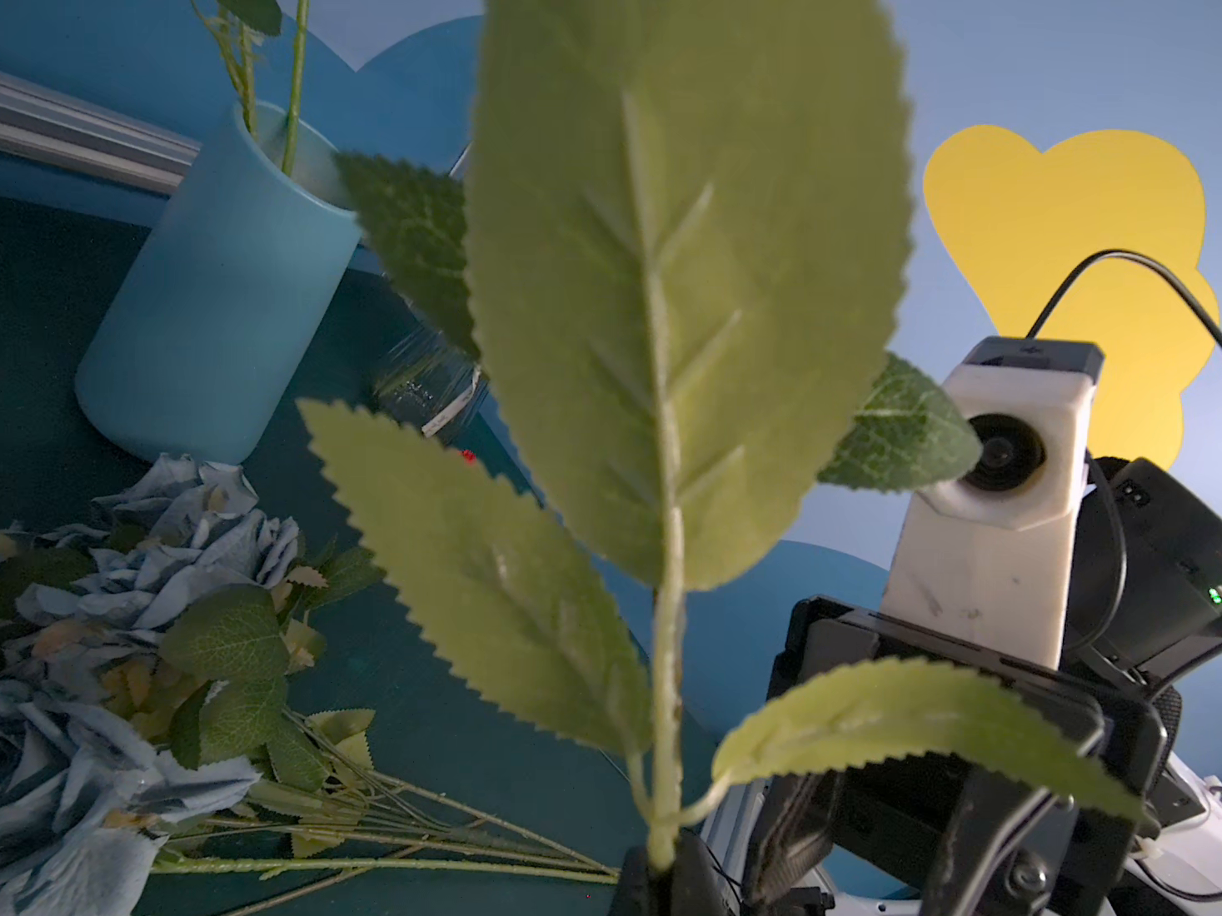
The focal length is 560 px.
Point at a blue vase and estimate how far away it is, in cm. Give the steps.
Position in the image: (234, 276)
Endpoints: (140, 456), (311, 129)
Size in the image = sqrt((311 - 140)^2 + (456 - 129)^2) = 369 px
True size: about 21.1 cm
Depth = focal length * true size / size in the image = 560 * 21.1 / 369 = 32.0 cm
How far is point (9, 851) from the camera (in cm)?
18.2
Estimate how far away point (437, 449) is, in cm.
7.7
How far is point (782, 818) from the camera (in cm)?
14.6
